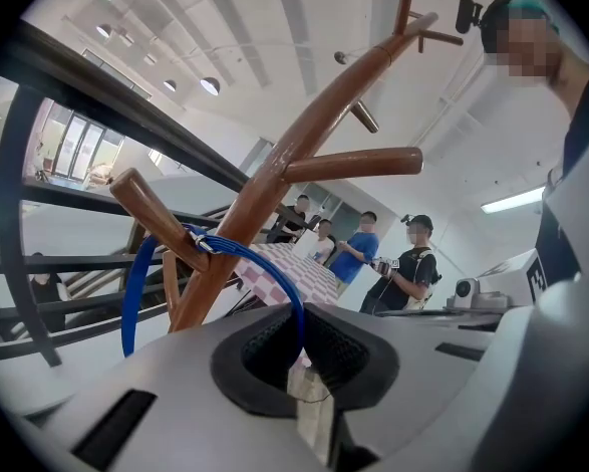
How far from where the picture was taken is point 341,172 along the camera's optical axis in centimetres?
9.2

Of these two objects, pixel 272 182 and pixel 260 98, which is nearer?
pixel 272 182

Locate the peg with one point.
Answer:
(158, 218)

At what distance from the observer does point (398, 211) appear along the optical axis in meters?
2.430

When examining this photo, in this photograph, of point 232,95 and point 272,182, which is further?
point 232,95

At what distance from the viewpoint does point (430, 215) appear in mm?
2245

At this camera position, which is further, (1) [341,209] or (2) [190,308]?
(1) [341,209]

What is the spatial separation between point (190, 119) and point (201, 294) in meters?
6.388

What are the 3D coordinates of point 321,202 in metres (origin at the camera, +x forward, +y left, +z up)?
(4.457, -0.819, 1.021)

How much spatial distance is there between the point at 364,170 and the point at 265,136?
3.917 m

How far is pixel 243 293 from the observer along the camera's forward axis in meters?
1.369

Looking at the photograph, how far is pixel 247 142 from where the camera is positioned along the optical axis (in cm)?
331.1

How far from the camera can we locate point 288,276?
29.88 inches

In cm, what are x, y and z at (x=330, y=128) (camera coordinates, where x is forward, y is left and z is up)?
(10.8, -3.0, 9.1)

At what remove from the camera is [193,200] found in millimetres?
1957

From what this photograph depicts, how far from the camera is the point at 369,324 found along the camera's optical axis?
2.61 inches

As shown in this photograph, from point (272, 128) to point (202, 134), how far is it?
2326 millimetres

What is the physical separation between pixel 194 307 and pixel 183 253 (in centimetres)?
6.0
